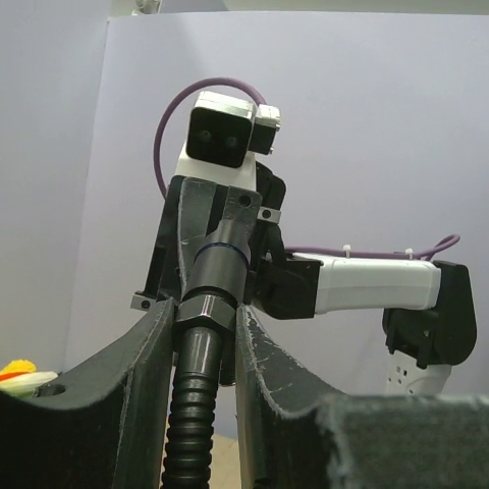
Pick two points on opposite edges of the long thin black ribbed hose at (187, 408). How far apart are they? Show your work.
Real span ≈ 1.2 cm
Opposite edges: (172, 407), (213, 411)
Span in pixels = √((213 − 172)² + (411 − 407)²) = 41 px
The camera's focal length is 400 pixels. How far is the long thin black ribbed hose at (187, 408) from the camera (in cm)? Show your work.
Depth = focal length × real span / span in pixels = 400 × 1.2 / 41 = 11.7 cm
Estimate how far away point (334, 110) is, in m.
0.805
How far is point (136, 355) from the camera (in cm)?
9.4
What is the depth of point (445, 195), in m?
0.749
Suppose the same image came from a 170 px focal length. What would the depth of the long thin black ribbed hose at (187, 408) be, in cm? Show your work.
Depth = focal length × real span / span in pixels = 170 × 1.2 / 41 = 5.0 cm
